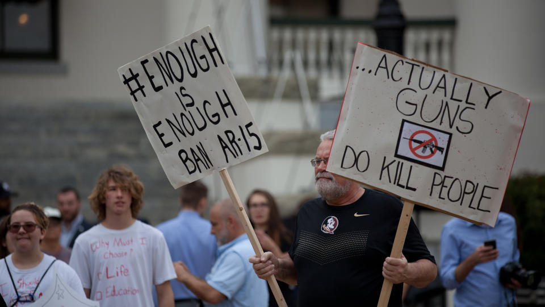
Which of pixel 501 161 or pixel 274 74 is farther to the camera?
pixel 274 74

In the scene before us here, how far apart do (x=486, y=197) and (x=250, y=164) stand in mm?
12705

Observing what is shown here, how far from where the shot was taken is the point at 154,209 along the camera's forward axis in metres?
20.6

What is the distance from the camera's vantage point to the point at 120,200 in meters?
10.7

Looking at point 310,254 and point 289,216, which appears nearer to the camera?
point 310,254

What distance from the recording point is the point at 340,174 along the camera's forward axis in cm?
837

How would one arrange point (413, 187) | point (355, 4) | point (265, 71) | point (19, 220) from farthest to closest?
point (355, 4)
point (265, 71)
point (19, 220)
point (413, 187)

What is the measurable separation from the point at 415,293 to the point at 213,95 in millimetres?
8823

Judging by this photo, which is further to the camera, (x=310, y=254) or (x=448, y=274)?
(x=448, y=274)

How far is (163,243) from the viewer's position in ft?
35.1

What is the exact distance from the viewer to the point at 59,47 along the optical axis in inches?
1217

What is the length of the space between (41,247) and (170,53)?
4182mm

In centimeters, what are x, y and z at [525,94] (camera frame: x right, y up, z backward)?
(434, 101, -2722)

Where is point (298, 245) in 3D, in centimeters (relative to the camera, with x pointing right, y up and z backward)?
(15, -53, -916)

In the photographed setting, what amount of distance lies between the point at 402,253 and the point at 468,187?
19.9 inches

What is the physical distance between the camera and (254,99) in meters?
21.7

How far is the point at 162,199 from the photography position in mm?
21078

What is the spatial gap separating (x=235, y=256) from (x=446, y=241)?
8.35 ft

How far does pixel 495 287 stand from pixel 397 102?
14.2ft

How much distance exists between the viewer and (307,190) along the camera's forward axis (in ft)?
69.4

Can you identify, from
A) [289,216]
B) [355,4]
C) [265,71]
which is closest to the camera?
[289,216]

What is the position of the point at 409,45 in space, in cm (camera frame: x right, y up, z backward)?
(247, 195, -2873)

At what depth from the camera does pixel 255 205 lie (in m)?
14.2
